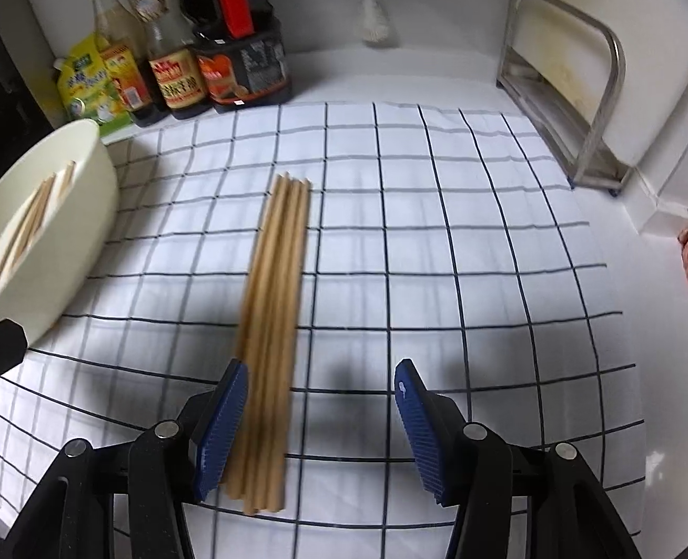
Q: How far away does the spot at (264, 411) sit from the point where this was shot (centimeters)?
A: I'd estimate 16.9 cm.
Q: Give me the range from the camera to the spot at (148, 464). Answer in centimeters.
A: About 5.5 cm from the camera.
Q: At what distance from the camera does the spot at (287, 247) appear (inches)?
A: Maybe 8.9 in.
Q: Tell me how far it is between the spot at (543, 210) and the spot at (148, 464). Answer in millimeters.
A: Best guess: 284 mm.
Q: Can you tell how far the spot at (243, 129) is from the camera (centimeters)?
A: About 29.1 cm from the camera.
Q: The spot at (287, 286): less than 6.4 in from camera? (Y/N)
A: N.
